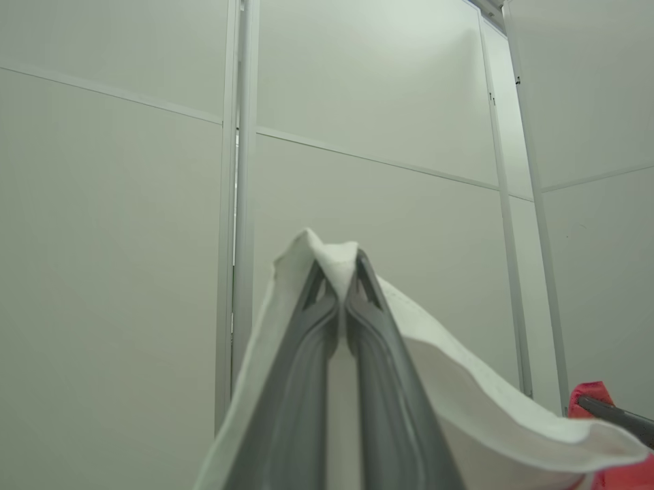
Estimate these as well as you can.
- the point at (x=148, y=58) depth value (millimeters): 625
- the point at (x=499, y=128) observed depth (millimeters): 1130
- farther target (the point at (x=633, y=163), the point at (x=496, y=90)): point at (x=496, y=90)
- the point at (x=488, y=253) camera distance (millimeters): 1058
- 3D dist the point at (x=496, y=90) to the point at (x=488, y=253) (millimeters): 602
